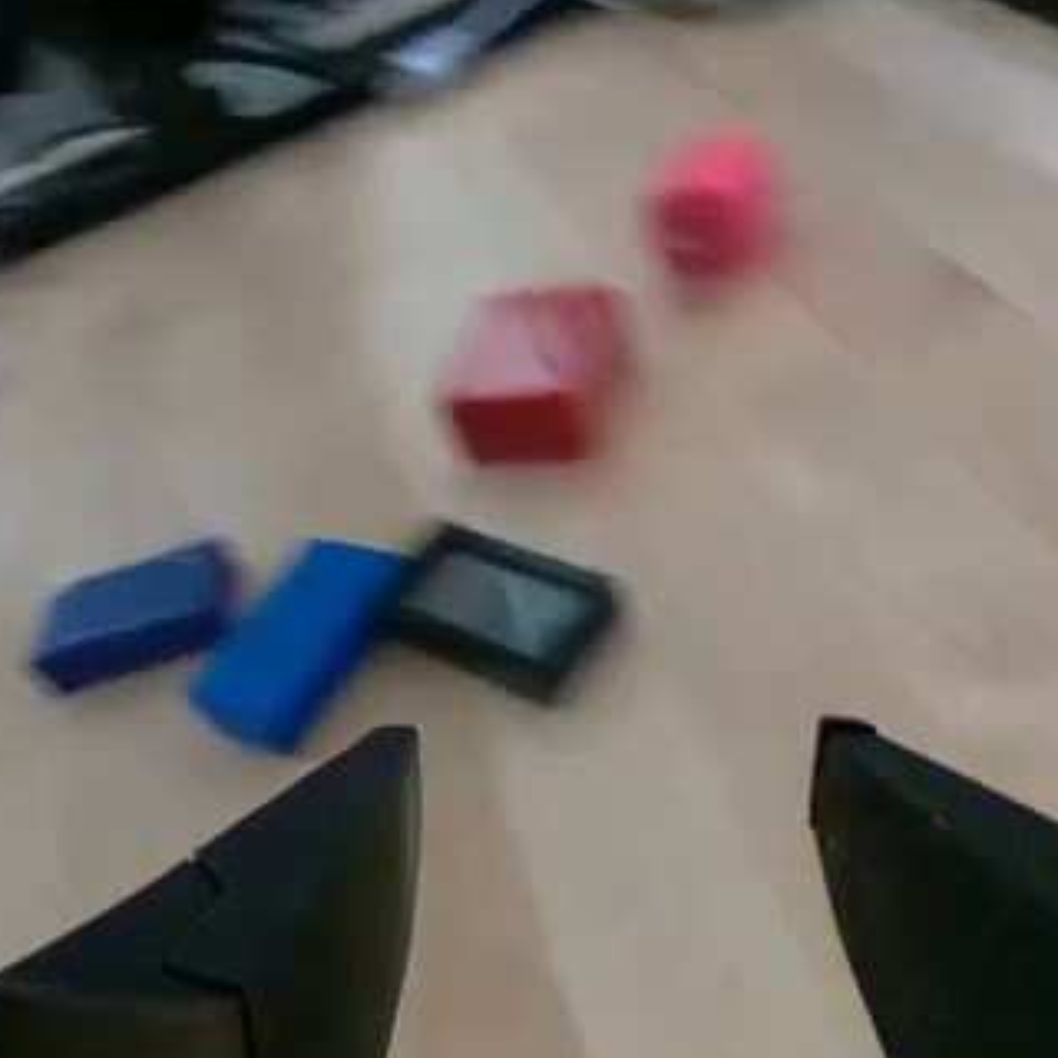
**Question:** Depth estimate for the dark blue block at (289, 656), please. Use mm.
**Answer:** Relative to the camera, the dark blue block at (289, 656) sits at a depth of 283 mm.

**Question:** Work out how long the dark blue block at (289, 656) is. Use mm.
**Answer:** The length of the dark blue block at (289, 656) is about 64 mm.

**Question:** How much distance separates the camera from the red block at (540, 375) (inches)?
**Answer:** From the viewpoint of this photo, the red block at (540, 375) is 12.5 in away.

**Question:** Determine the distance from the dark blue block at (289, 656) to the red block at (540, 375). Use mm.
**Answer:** The distance of the dark blue block at (289, 656) from the red block at (540, 375) is about 111 mm.

